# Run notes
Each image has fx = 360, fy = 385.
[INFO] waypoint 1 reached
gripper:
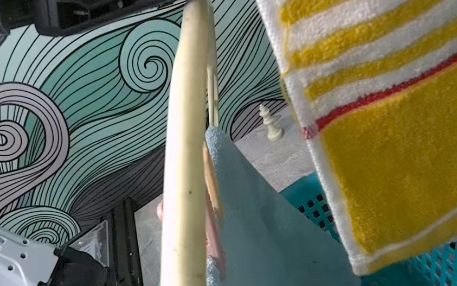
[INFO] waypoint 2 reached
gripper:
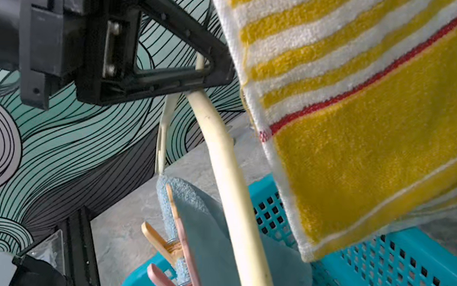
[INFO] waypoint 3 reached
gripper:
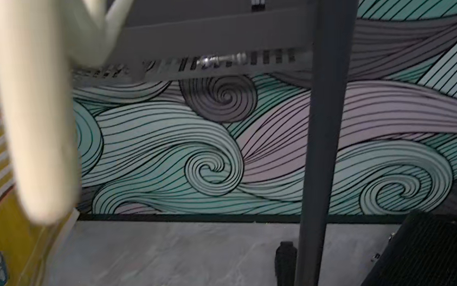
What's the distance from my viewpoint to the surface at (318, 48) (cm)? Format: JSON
{"value_cm": 23.4}
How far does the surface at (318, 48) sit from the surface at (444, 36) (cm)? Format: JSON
{"value_cm": 40.7}
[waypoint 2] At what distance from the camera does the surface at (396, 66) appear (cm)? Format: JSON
{"value_cm": 19.2}
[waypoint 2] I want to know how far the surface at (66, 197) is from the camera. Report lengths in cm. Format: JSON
{"value_cm": 68.8}
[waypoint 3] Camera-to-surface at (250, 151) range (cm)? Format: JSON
{"value_cm": 67.2}
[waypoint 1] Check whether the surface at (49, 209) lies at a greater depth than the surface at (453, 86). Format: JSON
{"value": true}
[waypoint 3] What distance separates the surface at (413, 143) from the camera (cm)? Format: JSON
{"value_cm": 64.6}
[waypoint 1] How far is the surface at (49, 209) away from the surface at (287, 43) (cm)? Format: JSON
{"value_cm": 67.4}
